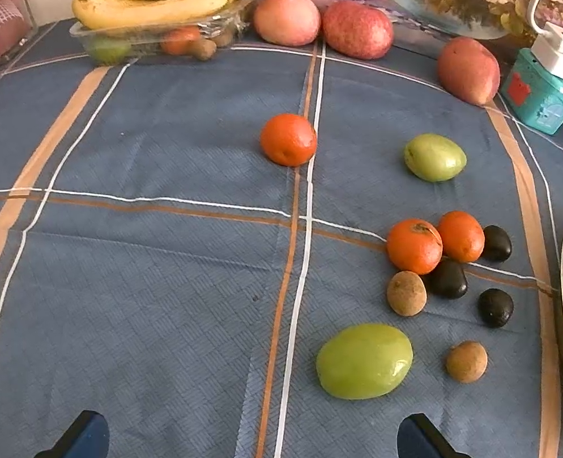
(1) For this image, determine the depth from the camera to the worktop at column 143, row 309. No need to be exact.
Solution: 19 cm
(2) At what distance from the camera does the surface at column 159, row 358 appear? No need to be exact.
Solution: 17 cm
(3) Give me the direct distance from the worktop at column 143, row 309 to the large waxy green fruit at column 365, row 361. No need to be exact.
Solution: 13 cm
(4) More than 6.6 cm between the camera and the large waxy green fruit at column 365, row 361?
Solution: yes
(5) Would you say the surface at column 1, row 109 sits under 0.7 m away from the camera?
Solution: yes
